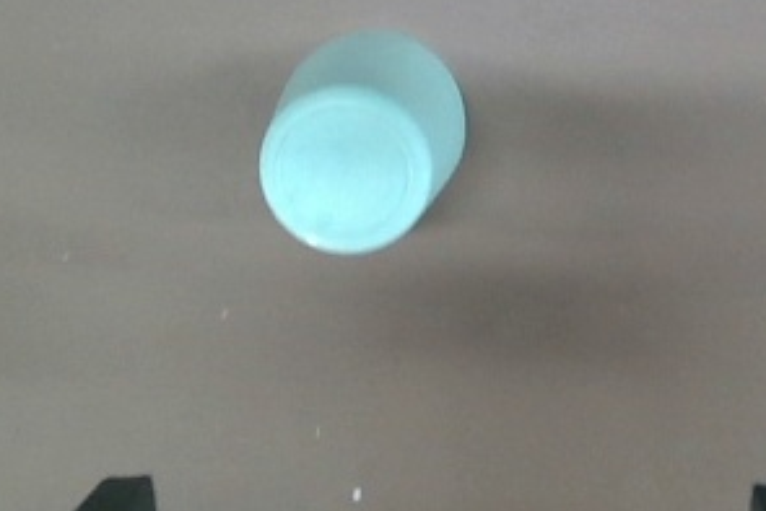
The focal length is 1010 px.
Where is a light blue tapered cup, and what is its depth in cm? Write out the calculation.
Position in the image: (364, 138)
Edge pixels: (284, 91), (438, 193)
Span in the image = sqrt((438 - 284)^2 + (193 - 91)^2) = 185 px
True span ≈ 6.1 cm
Depth = focal length * true span / span in the image = 1010 * 6.1 / 185 = 33.3 cm
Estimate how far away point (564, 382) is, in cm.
43.3
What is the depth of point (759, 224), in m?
0.420
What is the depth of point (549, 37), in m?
0.402
